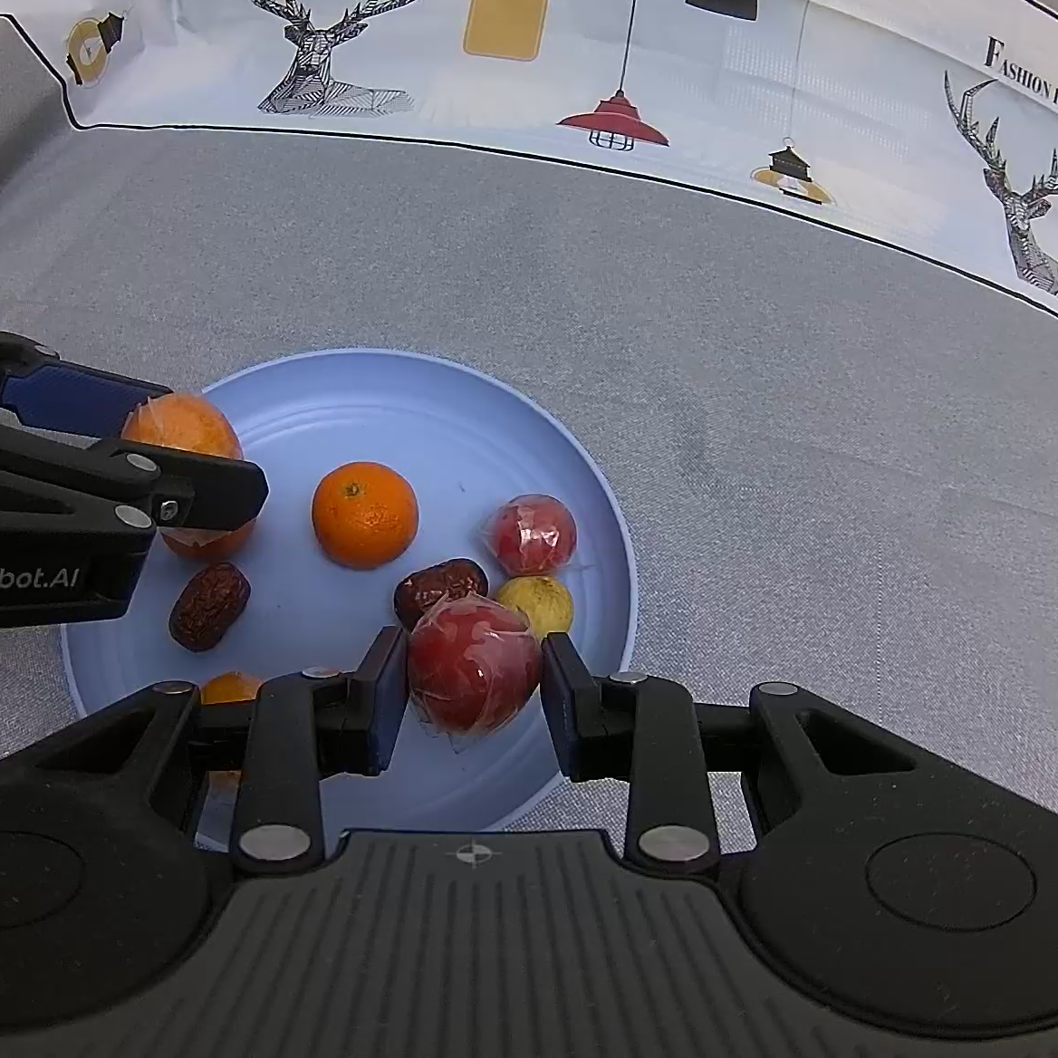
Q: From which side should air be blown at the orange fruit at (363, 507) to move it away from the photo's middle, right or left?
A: Right.
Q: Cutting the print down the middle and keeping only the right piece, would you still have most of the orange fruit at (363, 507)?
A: No.
